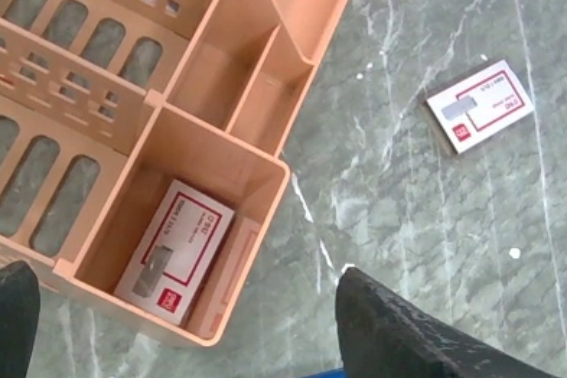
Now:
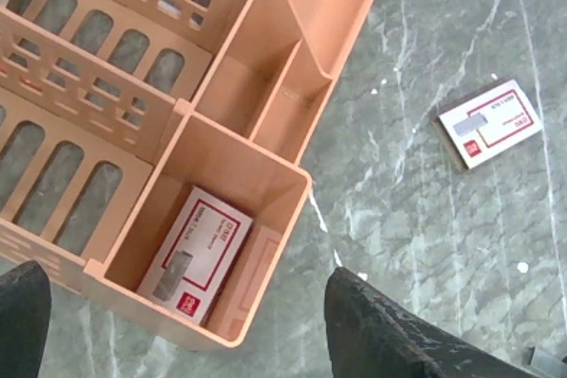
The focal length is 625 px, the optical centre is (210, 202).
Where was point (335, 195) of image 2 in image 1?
[320, 184]
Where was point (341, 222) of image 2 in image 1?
[327, 212]
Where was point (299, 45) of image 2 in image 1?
[277, 30]
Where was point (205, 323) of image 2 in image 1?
[187, 319]
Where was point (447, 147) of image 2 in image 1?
[436, 132]
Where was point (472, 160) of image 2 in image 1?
[461, 145]
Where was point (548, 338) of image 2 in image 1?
[542, 324]
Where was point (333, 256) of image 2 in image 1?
[319, 246]
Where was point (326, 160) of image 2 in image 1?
[311, 148]
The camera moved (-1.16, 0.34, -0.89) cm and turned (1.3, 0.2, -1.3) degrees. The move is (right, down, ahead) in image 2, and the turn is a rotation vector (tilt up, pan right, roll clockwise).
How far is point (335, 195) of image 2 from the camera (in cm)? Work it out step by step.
Match in image 1: (320, 184)
Lens distortion: small
Corrected for the turn = (320, 184) rotated by (-1.3, -0.2, 1.3) degrees = (318, 201)
Disparity in x = 318 − 335 = -17 px
Pixels from centre = 318 − 210 = 108 px
Depth = (focal length × move right − pixels from centre × move ahead) ÷ disparity = (625 × (-1.16) − 108 × (-0.89)) ÷ (-17) = (-725 − (-96.12)) ÷ (-17) = -628.88 ÷ (-17) = 37.0 cm
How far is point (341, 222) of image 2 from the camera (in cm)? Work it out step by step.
Match in image 1: (327, 212)
Lens distortion: small
Corrected for the turn = (327, 212) rotated by (-1.3, -0.2, 1.3) degrees = (324, 229)
Disparity in x = 324 − 341 = -17 px
Pixels from centre = 324 − 210 = 114 px
Depth = (focal length × move right − pixels from centre × move ahead) ÷ disparity = (625 × (-1.16) − 114 × (-0.89)) ÷ (-17) = (-725 − (-101.46)) ÷ (-17) = -623.54 ÷ (-17) = 36.7 cm
